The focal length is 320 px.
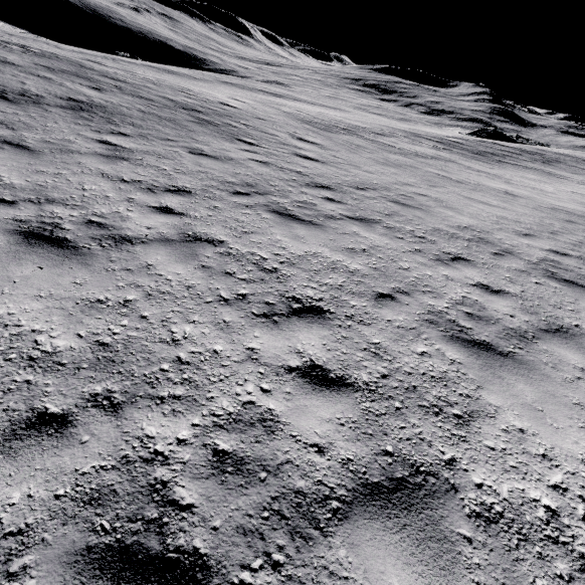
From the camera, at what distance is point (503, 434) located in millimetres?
3140

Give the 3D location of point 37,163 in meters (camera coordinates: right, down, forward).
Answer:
(-4.86, -2.46, 6.03)

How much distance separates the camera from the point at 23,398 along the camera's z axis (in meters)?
2.43

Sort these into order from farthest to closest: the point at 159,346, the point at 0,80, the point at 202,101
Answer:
the point at 202,101 → the point at 0,80 → the point at 159,346

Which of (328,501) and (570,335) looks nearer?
(328,501)

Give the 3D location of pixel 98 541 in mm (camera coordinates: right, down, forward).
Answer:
(-1149, 1467, 1876)

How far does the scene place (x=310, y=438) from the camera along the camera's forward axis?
2697 millimetres

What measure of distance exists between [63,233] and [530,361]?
6441 millimetres

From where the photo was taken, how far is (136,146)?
8.24 meters

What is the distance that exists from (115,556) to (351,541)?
1.46 metres

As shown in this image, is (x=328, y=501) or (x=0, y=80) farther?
(x=0, y=80)

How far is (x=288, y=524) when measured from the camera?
2164mm

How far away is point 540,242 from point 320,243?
6634 millimetres

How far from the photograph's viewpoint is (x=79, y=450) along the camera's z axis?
2233 millimetres

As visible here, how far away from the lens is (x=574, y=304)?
5905mm

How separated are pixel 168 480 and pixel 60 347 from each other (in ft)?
5.34

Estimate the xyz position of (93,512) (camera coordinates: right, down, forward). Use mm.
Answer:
(-1237, 1367, 1978)

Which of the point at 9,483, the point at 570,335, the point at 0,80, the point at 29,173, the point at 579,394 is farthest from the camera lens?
the point at 0,80

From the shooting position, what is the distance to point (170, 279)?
159 inches

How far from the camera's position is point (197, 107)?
14.2 m

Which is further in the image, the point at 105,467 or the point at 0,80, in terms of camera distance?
the point at 0,80

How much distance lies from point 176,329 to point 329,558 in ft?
7.75

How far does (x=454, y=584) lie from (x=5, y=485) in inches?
115
